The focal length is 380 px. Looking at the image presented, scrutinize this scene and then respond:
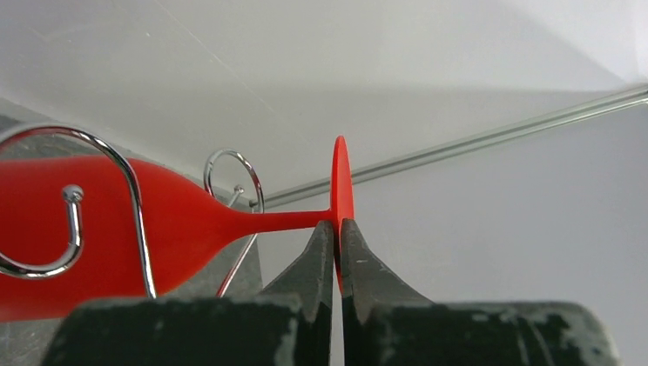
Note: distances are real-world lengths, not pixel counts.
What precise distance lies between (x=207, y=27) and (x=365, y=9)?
0.599 ft

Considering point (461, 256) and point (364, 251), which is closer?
point (364, 251)

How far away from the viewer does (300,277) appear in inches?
3.47

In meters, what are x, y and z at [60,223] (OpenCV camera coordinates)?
(-0.091, 0.014, 0.135)

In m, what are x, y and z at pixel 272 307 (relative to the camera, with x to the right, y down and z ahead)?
(-0.005, 0.011, 0.034)

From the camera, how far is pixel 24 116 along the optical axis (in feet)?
1.56

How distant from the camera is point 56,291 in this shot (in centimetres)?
13.7

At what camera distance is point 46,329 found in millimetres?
431

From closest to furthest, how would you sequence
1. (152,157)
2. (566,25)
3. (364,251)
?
(364,251), (566,25), (152,157)

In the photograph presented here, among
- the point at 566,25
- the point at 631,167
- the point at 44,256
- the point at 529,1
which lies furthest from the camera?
the point at 631,167

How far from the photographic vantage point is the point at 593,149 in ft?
2.50

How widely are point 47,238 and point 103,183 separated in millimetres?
25

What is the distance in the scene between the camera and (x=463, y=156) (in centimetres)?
85.6

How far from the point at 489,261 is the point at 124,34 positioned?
753mm

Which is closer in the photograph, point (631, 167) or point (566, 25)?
point (566, 25)

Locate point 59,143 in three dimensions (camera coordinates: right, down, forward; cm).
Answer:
(-34.5, -5.3, 50.9)

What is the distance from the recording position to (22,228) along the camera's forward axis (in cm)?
13.2

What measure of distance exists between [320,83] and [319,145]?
0.21 meters

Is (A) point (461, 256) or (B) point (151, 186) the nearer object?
(B) point (151, 186)

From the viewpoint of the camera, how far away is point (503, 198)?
2.637ft

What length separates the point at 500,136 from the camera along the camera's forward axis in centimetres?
82.3

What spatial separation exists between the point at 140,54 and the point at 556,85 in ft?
2.29

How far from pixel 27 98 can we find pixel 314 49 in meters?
0.36
